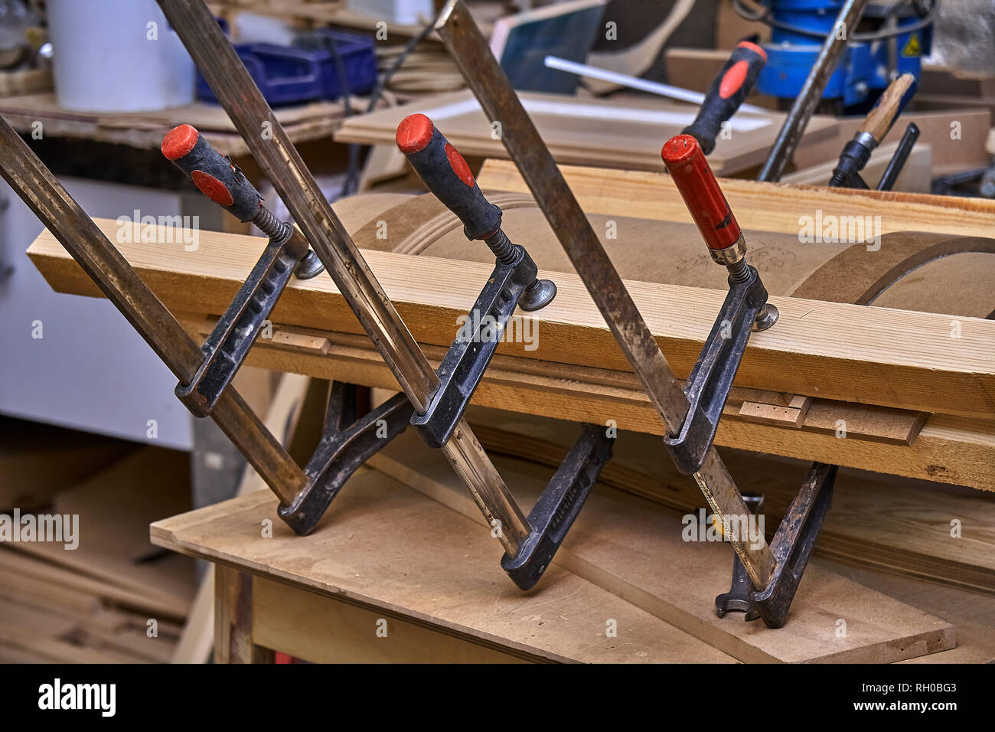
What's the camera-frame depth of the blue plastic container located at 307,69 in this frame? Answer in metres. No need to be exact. 2.7m
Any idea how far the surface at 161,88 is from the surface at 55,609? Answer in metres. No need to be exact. 1.0m
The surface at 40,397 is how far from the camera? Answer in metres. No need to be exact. 2.8m
